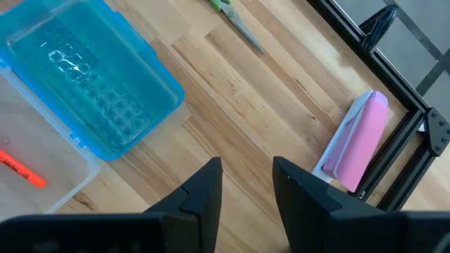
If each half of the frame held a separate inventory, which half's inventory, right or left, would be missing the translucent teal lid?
Right.
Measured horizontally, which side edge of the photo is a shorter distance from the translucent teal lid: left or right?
Left.
